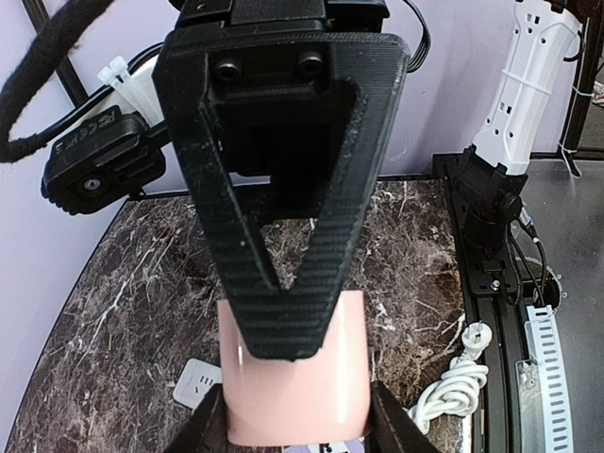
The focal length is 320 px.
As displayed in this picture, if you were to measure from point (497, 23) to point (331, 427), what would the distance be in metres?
0.582

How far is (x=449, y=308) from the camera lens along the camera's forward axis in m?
0.375

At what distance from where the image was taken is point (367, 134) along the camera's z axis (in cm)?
6.9

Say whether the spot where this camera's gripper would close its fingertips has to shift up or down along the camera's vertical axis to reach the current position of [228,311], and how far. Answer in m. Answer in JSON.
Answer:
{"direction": "up", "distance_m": 0.031}

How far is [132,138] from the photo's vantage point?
0.380 ft

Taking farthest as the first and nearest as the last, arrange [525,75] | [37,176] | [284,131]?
[37,176]
[525,75]
[284,131]

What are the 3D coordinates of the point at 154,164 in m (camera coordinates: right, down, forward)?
(-0.062, -0.028, 0.132)

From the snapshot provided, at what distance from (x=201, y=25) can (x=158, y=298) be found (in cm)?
49.6

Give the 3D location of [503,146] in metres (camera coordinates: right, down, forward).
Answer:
(0.225, -0.087, 0.291)

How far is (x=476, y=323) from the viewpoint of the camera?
1.046ft

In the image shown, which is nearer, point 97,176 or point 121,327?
point 97,176

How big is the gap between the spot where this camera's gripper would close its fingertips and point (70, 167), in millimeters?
123

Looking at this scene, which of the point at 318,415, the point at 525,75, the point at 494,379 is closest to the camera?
the point at 318,415

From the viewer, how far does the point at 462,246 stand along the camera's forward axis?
0.424m

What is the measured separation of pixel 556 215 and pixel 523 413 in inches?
12.99

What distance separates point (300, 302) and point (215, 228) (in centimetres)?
2.4

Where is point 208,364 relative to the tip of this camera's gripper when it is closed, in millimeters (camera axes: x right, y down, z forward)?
(-101, 103, 248)

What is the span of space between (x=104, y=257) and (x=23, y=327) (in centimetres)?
23.4

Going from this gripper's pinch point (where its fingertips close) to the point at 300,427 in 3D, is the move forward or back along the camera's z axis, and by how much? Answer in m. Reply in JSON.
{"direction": "back", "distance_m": 0.018}

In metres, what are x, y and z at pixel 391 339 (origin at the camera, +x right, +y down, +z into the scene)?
(0.119, 0.137, 0.370)

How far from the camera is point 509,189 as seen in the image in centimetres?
31.3

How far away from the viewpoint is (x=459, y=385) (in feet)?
0.889

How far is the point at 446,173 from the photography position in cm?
54.3

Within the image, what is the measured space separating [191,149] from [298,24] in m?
0.043

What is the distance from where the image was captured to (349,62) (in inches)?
2.74

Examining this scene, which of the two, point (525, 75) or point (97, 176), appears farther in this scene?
point (525, 75)

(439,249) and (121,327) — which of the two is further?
(121,327)
